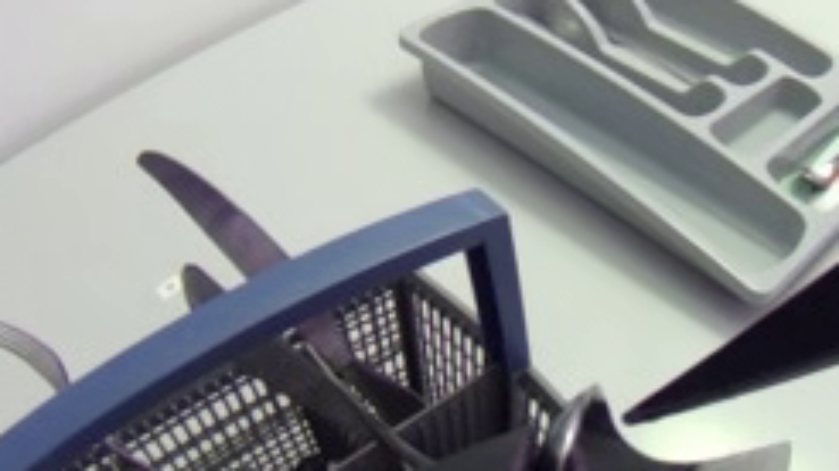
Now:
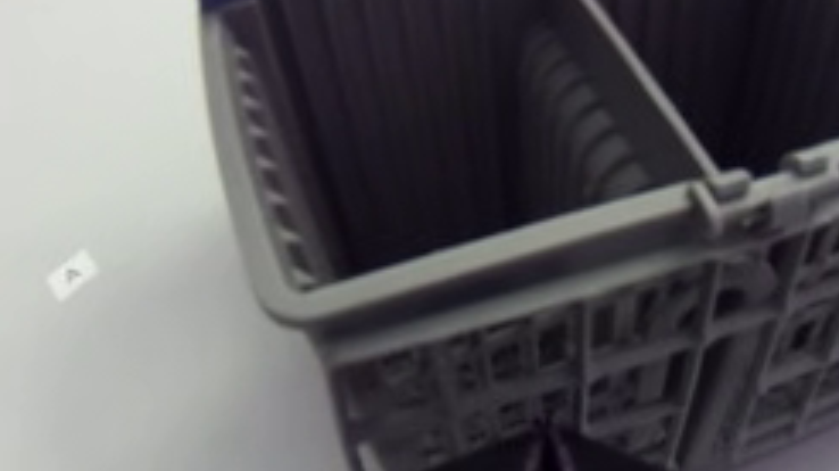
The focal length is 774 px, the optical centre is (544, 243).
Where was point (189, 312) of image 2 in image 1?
out of view
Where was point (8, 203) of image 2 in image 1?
out of view
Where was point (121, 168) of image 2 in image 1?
out of view
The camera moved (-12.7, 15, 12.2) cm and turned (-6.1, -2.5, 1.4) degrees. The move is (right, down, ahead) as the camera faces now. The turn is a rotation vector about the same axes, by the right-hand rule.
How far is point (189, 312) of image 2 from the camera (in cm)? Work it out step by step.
In image 1: out of view, so can't triangulate
Depth by eye ≈ 22.2 cm
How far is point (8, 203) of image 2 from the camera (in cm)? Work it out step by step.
In image 1: out of view, so can't triangulate
Depth by eye ≈ 25.4 cm
